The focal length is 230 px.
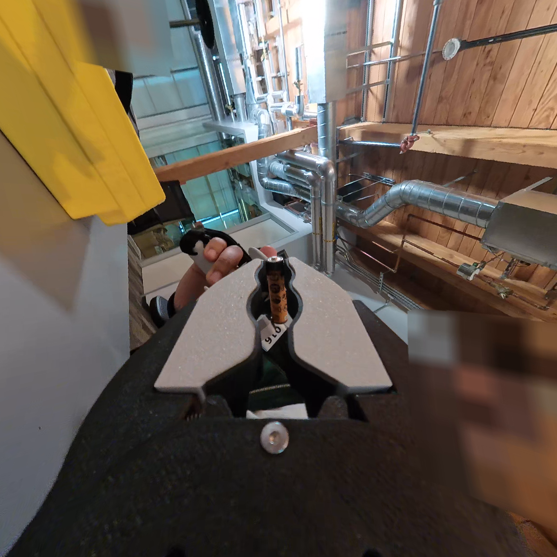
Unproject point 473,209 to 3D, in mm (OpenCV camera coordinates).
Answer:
(1388, -489, 1660)

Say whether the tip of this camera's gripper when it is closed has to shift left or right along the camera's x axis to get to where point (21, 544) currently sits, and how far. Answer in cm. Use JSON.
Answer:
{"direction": "left", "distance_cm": 4.3}

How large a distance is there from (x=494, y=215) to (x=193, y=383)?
207.8 cm

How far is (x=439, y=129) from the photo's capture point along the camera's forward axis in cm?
214.5

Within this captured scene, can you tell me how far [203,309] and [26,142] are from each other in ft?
0.897

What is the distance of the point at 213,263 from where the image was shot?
0.225 metres

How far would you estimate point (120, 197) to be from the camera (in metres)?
0.266

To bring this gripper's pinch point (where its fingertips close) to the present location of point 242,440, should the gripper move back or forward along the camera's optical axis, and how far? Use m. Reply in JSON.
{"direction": "back", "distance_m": 0.095}

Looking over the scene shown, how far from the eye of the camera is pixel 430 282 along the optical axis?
2967mm

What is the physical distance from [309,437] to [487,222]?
2143mm

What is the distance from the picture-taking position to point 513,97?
1.788 m

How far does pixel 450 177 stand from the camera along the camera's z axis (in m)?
2.423

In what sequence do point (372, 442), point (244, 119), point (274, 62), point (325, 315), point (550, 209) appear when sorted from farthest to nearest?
point (244, 119) → point (274, 62) → point (550, 209) → point (325, 315) → point (372, 442)

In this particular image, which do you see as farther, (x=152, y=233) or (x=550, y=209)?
(x=152, y=233)

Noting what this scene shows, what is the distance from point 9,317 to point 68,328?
4.6cm

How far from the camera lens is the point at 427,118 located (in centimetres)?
237.5

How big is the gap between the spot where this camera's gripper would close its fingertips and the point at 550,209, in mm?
1959

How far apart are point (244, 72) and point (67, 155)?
4855mm

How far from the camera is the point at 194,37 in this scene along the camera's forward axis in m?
4.829

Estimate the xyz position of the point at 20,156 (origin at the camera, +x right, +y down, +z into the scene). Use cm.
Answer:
(-24.2, -11.5, 21.9)

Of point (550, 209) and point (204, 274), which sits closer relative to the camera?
point (204, 274)

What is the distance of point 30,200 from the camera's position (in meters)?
0.204

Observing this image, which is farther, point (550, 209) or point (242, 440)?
point (550, 209)

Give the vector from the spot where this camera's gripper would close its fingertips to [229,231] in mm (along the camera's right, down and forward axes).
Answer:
(-870, -826, 4048)

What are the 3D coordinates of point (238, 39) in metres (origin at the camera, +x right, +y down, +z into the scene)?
(-0.611, -3.688, 3.604)

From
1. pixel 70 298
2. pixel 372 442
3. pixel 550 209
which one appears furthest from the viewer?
pixel 550 209

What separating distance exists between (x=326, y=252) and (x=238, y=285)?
3293 millimetres
